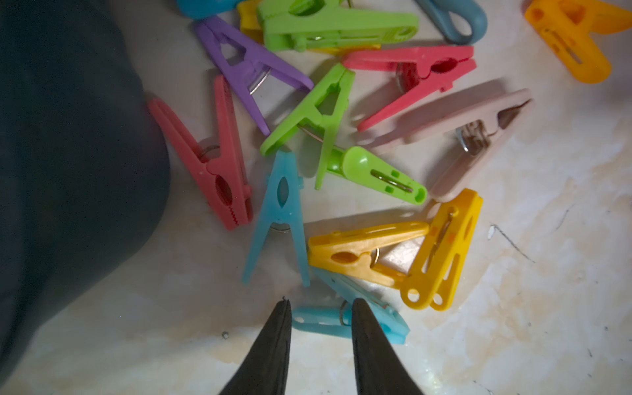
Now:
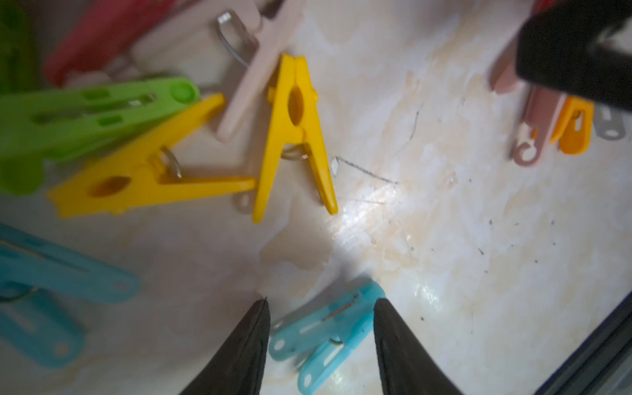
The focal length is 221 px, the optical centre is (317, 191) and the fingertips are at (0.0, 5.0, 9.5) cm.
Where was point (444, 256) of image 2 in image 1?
[555, 343]
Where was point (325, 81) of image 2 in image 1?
[505, 166]
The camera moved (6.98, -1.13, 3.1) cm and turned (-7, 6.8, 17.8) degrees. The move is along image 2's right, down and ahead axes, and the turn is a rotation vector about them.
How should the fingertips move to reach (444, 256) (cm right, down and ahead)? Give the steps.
Same point in image 1: (555, 343)
Lens distortion: small
Without the rotation = (555, 343) rotated by (7, -6.8, -17.8) degrees = (520, 231)
Parallax in x = 520 - 444 = 76 px
Pixels from centre = 520 - 317 = 203 px
Depth = (focal length * move right - pixels from centre * move ahead) / parallax = (221 * 6.98 - 203 * 3.1) / 76 = (1542.58 - 629.3) / 76 = 913.28 / 76 = 12.0 cm
Right of the camera: about 6.9 cm
Down from the camera: about 3.3 cm
Offset = (right, down, depth) - fingertips = (6.9, 3.3, 12.0) - (0.0, 5.0, 9.5) = (6.9, -1.7, 2.5) cm
Would closing now pinch that exact spot? no
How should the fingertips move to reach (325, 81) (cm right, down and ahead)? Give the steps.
Same point in image 1: (505, 166)
Lens distortion: small
Without the rotation = (505, 166) rotated by (7, -6.8, -17.8) degrees = (450, 92)
Parallax in x = 450 - 325 = 125 px
Pixels from centre = 450 - 317 = 133 px
Depth = (focal length * move right - pixels from centre * move ahead) / parallax = (221 * 6.98 - 133 * 3.1) / 125 = (1542.58 - 412.3) / 125 = 1130.28 / 125 = 9.0 cm
Right of the camera: about 0.3 cm
Down from the camera: about -4.2 cm
Offset = (right, down, depth) - fingertips = (0.3, -4.2, 9.0) - (0.0, 5.0, 9.5) = (0.3, -9.2, -0.5) cm
Would closing now pinch that exact spot? no
